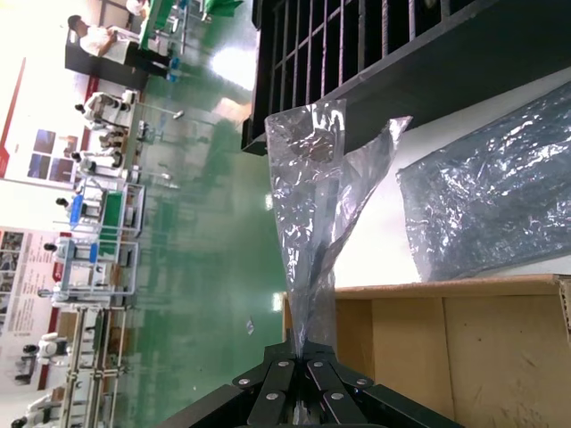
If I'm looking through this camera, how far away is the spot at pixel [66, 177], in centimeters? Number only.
634.0
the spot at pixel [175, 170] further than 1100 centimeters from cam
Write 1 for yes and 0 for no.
0
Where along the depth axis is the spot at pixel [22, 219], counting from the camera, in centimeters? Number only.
593.6
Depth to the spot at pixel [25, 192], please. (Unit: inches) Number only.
237.0
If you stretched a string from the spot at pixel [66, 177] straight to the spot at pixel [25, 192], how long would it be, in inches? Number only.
26.5
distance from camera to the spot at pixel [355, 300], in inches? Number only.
20.1
